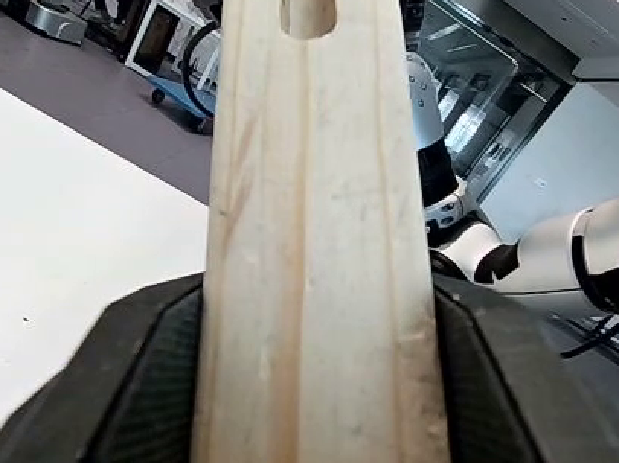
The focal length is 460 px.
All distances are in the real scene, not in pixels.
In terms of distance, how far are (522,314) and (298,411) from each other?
1.46 inches

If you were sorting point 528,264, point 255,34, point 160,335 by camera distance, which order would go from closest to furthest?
1. point 160,335
2. point 255,34
3. point 528,264

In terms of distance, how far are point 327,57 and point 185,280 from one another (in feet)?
0.183

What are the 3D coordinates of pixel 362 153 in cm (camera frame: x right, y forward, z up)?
(1.0, 9.0, 1.5)

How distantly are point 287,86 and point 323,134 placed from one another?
0.014 metres

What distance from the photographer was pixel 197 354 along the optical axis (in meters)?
0.077

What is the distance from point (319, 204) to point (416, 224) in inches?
0.72

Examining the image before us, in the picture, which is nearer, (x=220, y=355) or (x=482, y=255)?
(x=220, y=355)

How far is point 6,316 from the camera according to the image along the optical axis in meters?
0.310

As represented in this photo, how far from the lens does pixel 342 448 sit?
2.70 inches

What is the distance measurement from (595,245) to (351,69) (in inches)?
11.13

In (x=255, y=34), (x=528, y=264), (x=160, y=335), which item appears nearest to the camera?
(x=160, y=335)

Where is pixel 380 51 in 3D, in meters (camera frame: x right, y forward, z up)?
(0.015, 0.101, 0.039)

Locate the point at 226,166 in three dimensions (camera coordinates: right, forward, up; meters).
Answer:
(-0.016, 0.091, 0.013)

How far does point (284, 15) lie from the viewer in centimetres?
10.7

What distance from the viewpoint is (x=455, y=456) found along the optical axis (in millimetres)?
68

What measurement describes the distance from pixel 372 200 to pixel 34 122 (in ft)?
2.028

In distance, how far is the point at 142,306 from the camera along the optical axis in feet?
0.233

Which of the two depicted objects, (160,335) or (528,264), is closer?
(160,335)

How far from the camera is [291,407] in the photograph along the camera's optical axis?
0.234 ft

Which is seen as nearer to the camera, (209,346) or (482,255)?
(209,346)

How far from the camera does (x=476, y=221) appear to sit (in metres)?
0.381

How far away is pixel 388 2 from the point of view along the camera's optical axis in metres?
0.106
